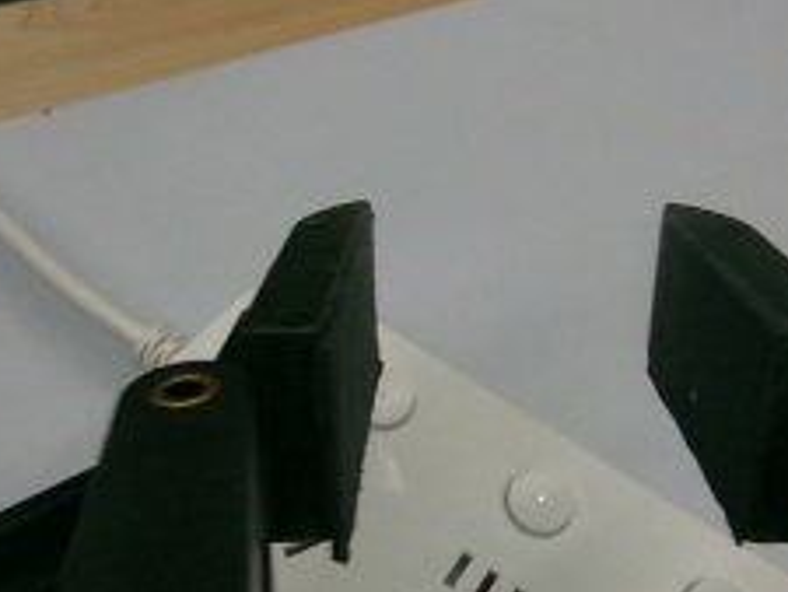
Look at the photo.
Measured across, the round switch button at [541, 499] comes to 0.6 inches.
